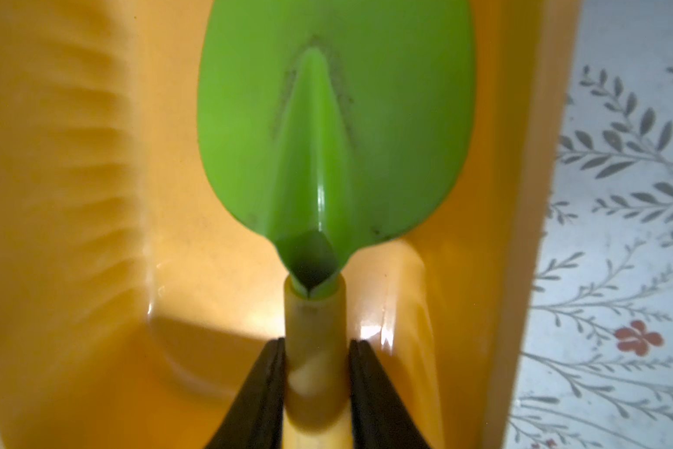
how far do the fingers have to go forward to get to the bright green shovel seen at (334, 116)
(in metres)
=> 0.010 metres
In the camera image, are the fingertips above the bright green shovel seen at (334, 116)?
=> no
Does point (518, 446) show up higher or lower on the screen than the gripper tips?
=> lower
